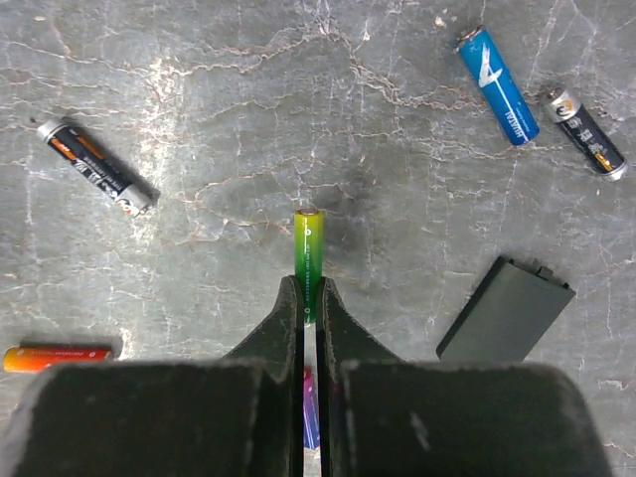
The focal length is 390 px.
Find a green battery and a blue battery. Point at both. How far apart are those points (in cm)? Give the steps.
Green battery: at (308, 219), depth ~ 13.5 cm
Blue battery: at (475, 47), depth ~ 12.4 cm
Gap across the image ~ 7.7 cm
Depth gap = 13.5 - 12.4 = 1.1 cm
Distance = sqrt(gap across the image**2 + depth gap**2) = sqrt(7.7**2 + 1.1**2) = 7.8 cm
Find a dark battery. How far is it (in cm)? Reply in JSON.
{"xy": [563, 106], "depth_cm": 13.2}
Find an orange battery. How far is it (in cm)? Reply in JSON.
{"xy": [21, 360], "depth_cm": 16.6}
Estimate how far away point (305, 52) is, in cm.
13.2
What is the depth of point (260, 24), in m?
0.13
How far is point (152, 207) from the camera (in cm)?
15.1
